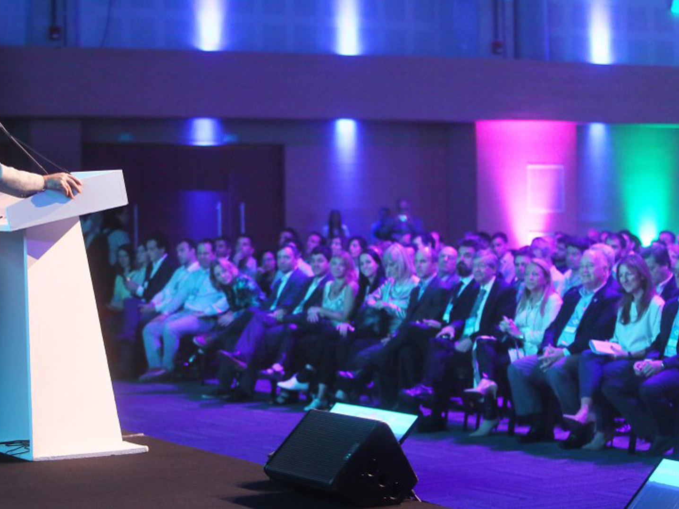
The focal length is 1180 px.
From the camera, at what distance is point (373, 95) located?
14718 mm

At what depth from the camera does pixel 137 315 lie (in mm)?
10770

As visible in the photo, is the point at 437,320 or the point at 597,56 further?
the point at 597,56

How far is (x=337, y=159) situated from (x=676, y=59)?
5290 millimetres

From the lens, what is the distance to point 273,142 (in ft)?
49.5

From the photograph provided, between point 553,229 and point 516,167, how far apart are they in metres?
1.00

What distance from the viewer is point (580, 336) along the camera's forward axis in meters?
6.69

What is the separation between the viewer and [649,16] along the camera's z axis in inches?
661

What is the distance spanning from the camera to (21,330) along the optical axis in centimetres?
414

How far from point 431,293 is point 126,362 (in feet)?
12.9

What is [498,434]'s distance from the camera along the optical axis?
700cm

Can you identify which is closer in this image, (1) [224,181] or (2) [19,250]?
(2) [19,250]

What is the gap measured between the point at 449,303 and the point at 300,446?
394 cm

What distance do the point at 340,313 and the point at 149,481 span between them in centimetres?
463

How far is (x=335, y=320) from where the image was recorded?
27.4 ft

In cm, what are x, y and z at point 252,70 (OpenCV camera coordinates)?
(-105, -221, 1422)

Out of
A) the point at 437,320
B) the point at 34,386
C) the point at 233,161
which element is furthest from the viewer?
the point at 233,161

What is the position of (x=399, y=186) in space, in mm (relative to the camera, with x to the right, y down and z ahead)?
(794, -900, 15587)

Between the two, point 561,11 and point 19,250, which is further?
point 561,11

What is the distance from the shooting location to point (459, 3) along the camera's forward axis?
15669mm

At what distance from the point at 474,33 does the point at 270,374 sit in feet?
27.2

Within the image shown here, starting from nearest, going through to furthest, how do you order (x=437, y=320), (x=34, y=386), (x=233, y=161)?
(x=34, y=386) → (x=437, y=320) → (x=233, y=161)

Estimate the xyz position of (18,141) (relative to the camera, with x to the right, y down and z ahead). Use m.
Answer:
(-1.08, -0.38, 3.97)
